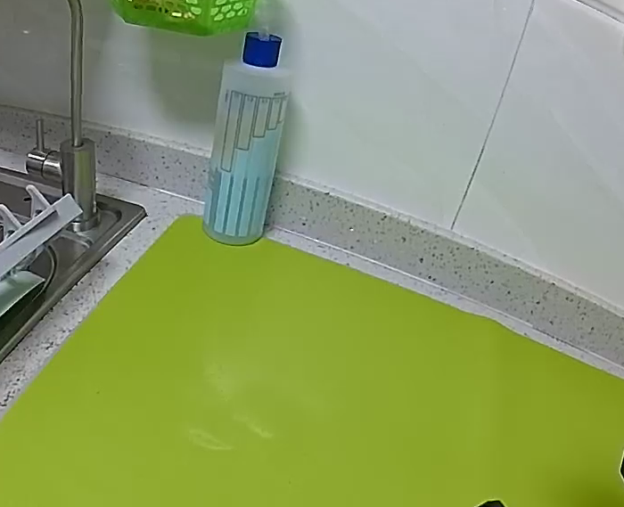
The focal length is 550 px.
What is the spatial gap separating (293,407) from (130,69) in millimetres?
400

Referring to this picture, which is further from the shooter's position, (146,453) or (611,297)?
(611,297)

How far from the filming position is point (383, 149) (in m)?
0.533

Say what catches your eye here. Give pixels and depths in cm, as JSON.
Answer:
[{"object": "blue-capped bottle", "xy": [250, 146], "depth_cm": 49.3}, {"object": "lime-green mat", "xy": [277, 457], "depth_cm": 36.1}]

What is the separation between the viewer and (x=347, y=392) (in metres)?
0.426

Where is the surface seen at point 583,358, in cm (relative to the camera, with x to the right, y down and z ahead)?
(30.2, 10.1, 54.6)

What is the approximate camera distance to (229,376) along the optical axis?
16.16 inches

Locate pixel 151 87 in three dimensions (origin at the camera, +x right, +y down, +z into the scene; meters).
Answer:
(-0.167, -0.185, 0.562)

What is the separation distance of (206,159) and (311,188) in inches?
4.60

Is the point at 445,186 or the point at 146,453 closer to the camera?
the point at 146,453

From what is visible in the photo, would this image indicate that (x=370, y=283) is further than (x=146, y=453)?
Yes

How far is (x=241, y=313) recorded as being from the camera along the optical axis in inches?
18.58

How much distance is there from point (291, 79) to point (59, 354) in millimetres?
331

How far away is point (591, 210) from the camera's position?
1.626 ft

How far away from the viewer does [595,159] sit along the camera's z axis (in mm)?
470

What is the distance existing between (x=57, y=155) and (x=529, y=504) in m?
0.529

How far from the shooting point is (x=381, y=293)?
0.544 m

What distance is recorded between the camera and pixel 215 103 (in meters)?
0.556
